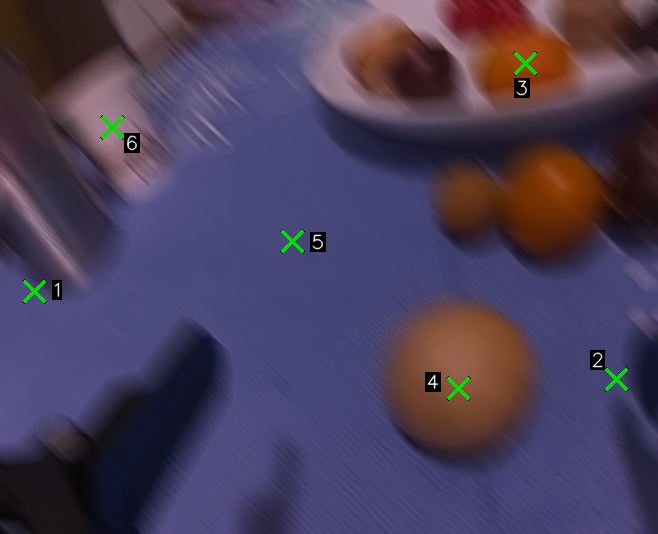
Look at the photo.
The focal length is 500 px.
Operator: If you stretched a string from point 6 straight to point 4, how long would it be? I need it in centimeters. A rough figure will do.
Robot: About 29 centimeters apart.
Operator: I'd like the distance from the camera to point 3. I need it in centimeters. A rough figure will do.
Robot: Depth: 19 centimeters.
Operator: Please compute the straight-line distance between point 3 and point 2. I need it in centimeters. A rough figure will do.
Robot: Just about 14 centimeters.
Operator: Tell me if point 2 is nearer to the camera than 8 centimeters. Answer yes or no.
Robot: No.
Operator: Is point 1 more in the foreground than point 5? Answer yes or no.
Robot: No.
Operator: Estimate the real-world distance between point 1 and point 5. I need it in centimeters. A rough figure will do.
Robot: 21 centimeters
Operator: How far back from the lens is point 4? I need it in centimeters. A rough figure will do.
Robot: Estimated at 12 centimeters.
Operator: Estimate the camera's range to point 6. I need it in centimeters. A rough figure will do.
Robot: Roughly 31 centimeters.
